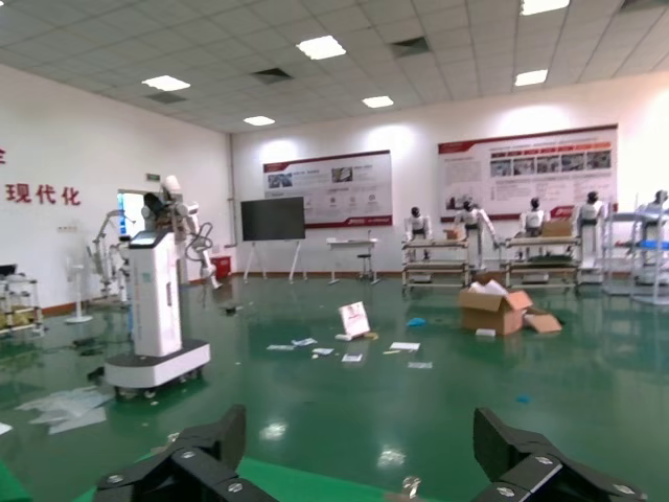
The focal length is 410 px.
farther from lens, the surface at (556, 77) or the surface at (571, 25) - The surface at (556, 77)
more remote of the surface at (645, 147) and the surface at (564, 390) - The surface at (645, 147)
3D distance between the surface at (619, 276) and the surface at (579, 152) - 2.15m
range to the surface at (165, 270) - 2.97m
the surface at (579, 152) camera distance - 6.85m
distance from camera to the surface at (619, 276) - 6.45m
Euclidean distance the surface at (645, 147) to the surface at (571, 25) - 2.94m
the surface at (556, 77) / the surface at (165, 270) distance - 6.60m
